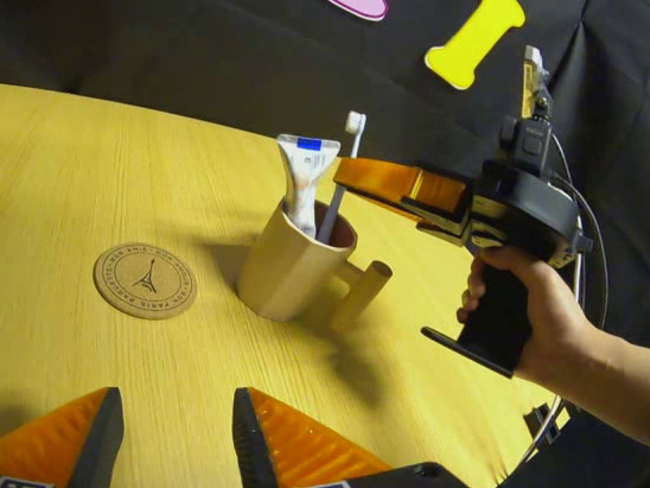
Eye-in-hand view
**Question:** What distance separates the round brown coaster located at (142, 279) from the camera, in centimetres?
**Answer:** 28.7

**Question:** From where this photo was taken, how far away is point (170, 346), in centimetres?
**Answer:** 25.6

**Question:** Need to know if the white toothpaste tube located at (306, 176) is further from the camera than point (108, 26). Return a boolean.
**Answer:** False

**Question:** Is the beige cup located at (285, 274) less than 40 cm out from the lens? Return a boolean.
**Answer:** True

**Question:** How far off is point (395, 73) from whoever took this picture, in centimetres?
**Answer:** 65.9

